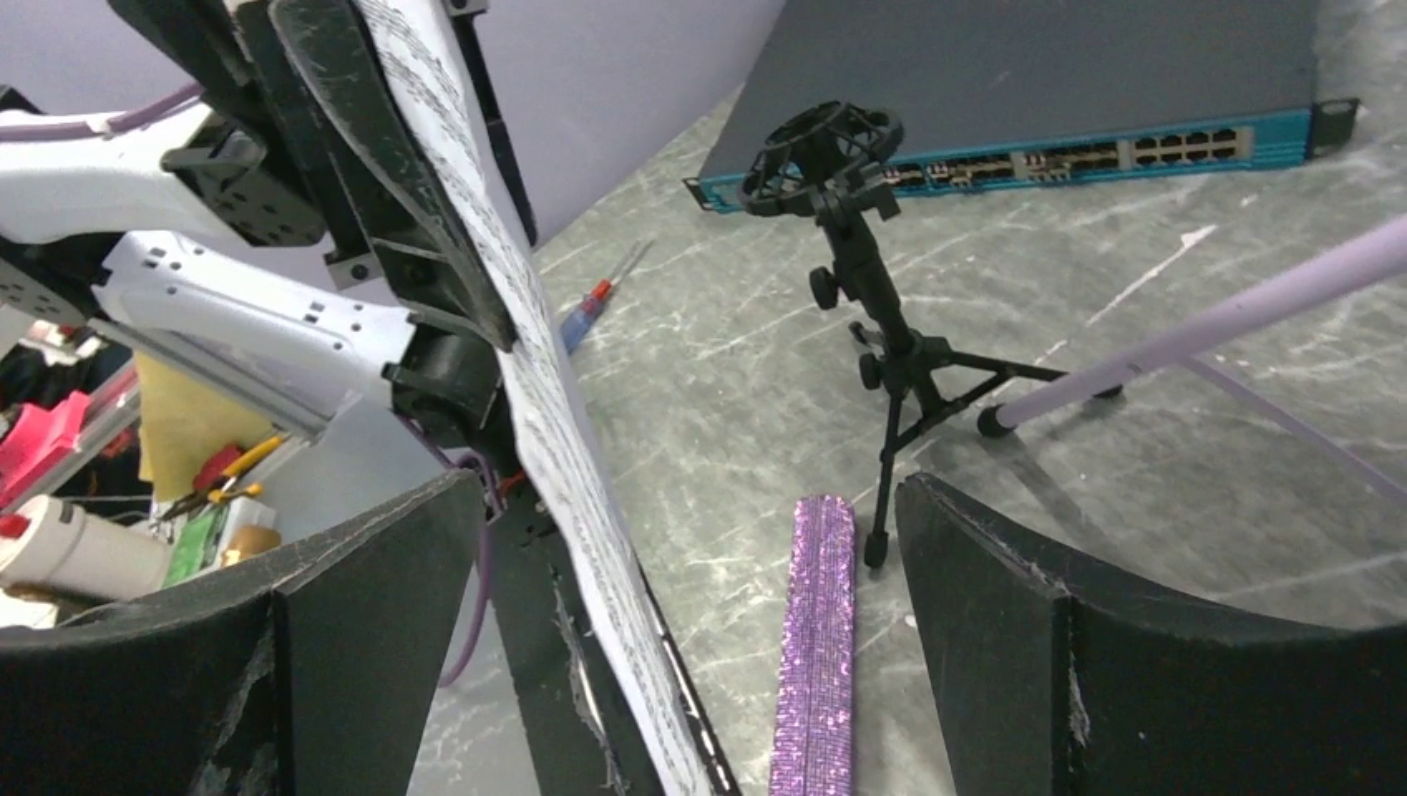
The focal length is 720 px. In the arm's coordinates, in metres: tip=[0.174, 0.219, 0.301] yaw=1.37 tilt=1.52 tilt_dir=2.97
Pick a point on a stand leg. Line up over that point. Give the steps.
Stand leg: at (1228, 315)
Going straight down, the gripper lands at: (983, 745)
Offset right in the picture ~ 0.133 m
Offset up in the picture ~ 0.086 m
Picture right, in the arm's axes = (cos(yaw), sin(yaw)) = (cos(1.37), sin(1.37)) = (0.199, 0.980)
Picture up, in the arm's axes = (-sin(yaw), cos(yaw)) = (-0.980, 0.199)
Move = offset right * picture right + offset up * picture up = 0.133 * (0.199, 0.980) + 0.086 * (-0.980, 0.199) = (-0.058, 0.147) m
Goal = tip + move = (0.174, 0.219) + (-0.058, 0.147) = (0.116, 0.366) m
Distance to move = sqrt((-0.058)**2 + 0.147**2) = 0.158 m
Lined up already (within 0.02 m)? 0.158 >= 0.02, so no
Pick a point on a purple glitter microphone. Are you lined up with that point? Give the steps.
Purple glitter microphone: at (813, 647)
Going straight down, the gripper lands at: (983, 745)
Offset right in the picture ~ -0.071 m
Offset up in the picture ~ 0.048 m
Picture right, in the arm's axes = (cos(yaw), sin(yaw)) = (cos(1.37), sin(1.37)) = (0.199, 0.980)
Picture up, in the arm's axes = (-sin(yaw), cos(yaw)) = (-0.980, 0.199)
Move = offset right * picture right + offset up * picture up = -0.071 * (0.199, 0.980) + 0.048 * (-0.980, 0.199) = (-0.061, -0.060) m
Goal = tip + move = (0.174, 0.219) + (-0.061, -0.060) = (0.113, 0.159) m
Distance to move = sqrt((-0.061)**2 + (-0.060)**2) = 0.086 m
Lined up (within 0.02 m)? 0.086 >= 0.02, so no
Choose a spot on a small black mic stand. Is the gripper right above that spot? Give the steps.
Small black mic stand: at (861, 284)
Going straight down, the gripper lands at: (983, 745)
Offset right in the picture ~ 0.012 m (measured in the arm's xy plane; from this camera angle, the point appears left of the landing spot)
Offset up in the picture ~ 0.179 m
Picture right, in the arm's axes = (cos(yaw), sin(yaw)) = (cos(1.37), sin(1.37)) = (0.199, 0.980)
Picture up, in the arm's axes = (-sin(yaw), cos(yaw)) = (-0.980, 0.199)
Move = offset right * picture right + offset up * picture up = 0.012 * (0.199, 0.980) + 0.179 * (-0.980, 0.199) = (-0.173, 0.047) m
Goal = tip + move = (0.174, 0.219) + (-0.173, 0.047) = (0.001, 0.266) m
Distance to move = sqrt((-0.173)**2 + 0.047**2) = 0.179 m
Lined up (within 0.02 m)? 0.179 >= 0.02, so no
